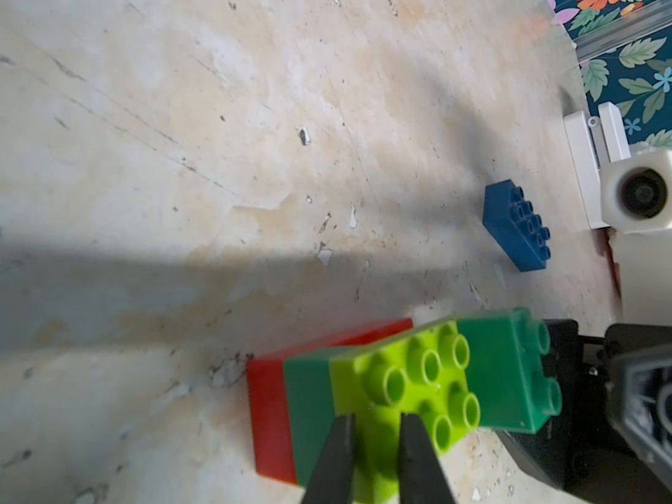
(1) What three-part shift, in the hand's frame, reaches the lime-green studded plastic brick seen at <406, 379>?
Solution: Right by 0.006 m, up by 0.013 m, forward by 0.003 m.
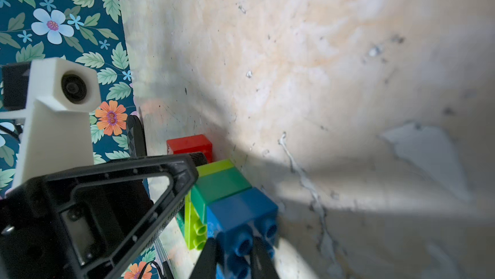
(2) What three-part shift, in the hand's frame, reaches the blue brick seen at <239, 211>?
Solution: Right by 0.005 m, up by 0.015 m, forward by 0.007 m.
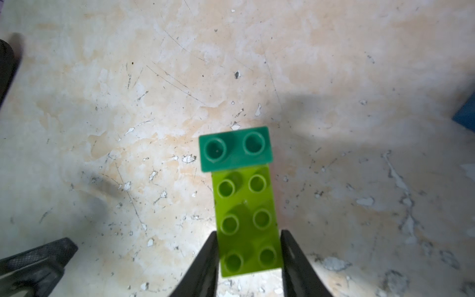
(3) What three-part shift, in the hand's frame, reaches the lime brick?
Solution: Right by 0.001 m, up by 0.019 m, back by 0.003 m.
